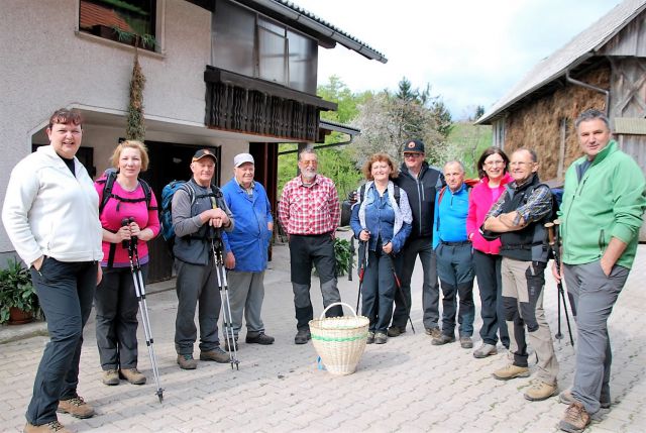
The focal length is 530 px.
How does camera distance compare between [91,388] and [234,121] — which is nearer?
[91,388]

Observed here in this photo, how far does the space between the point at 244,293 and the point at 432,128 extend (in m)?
29.8

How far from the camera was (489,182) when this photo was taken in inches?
201

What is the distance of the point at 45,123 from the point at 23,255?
3.32 meters

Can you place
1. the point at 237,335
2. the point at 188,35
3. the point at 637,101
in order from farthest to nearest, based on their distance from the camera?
the point at 637,101, the point at 188,35, the point at 237,335

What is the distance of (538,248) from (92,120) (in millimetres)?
6309

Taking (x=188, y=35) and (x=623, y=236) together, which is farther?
(x=188, y=35)

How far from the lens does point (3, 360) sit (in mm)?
4891

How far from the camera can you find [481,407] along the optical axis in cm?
410

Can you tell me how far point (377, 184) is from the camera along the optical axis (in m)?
5.77

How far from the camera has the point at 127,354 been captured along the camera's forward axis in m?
4.44

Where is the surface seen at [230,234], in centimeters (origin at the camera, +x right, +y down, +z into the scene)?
(-95, 19, 550)

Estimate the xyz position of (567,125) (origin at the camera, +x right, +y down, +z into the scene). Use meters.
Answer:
(7.84, -2.91, 17.06)

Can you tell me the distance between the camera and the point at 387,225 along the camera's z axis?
5.68 m

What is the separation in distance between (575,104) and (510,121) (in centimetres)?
857

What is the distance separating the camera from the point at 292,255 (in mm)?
5840

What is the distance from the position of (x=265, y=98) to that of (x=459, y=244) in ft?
17.3

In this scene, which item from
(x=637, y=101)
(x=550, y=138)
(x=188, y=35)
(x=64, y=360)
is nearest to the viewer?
(x=64, y=360)

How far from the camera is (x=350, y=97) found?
155 feet

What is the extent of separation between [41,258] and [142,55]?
4596mm

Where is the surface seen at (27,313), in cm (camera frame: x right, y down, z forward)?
(-317, 104, 571)

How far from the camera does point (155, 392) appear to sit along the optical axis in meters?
4.24
